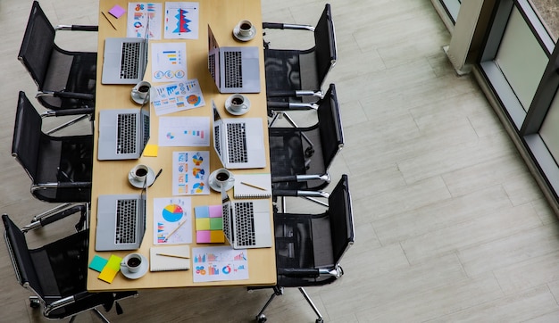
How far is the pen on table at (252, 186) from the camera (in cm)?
450.4
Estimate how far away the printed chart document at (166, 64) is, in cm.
494.5
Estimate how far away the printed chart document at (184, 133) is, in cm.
466.8
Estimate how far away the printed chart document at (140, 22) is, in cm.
511.7
